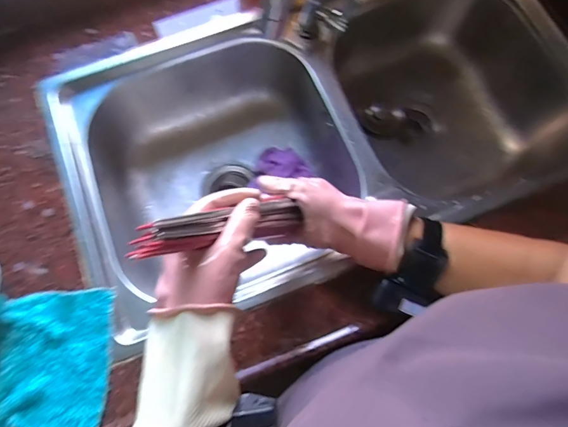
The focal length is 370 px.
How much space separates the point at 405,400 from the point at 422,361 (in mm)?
27

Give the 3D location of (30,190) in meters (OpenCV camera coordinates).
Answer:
(-0.332, -0.030, 0.467)

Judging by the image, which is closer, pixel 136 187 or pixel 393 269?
pixel 393 269

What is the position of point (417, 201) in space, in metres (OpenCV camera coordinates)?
(0.172, -0.016, 0.500)

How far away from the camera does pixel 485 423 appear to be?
19.6cm

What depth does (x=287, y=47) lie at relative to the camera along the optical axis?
55.6 centimetres

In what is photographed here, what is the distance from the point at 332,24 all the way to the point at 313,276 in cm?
34.0

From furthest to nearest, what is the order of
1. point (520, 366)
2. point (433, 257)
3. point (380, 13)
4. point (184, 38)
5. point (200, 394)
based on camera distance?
1. point (380, 13)
2. point (184, 38)
3. point (433, 257)
4. point (200, 394)
5. point (520, 366)

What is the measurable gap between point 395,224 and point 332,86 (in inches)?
9.84

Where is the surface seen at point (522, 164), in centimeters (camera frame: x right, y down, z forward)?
(34.7, -7.3, 56.9)

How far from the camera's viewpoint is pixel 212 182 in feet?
2.15

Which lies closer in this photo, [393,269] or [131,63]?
[393,269]

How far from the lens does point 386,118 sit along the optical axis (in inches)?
26.04

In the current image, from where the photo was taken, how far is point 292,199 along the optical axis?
16.42 inches

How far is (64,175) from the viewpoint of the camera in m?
0.47

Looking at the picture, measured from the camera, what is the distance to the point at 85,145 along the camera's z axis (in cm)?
50.4

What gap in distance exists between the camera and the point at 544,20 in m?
0.54

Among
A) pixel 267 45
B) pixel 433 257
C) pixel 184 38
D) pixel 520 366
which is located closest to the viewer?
pixel 520 366

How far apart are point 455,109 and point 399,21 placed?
18.2 centimetres

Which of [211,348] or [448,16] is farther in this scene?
[448,16]

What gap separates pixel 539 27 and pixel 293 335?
56.0 centimetres

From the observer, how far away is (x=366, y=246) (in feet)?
1.31

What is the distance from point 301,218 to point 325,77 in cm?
24.0
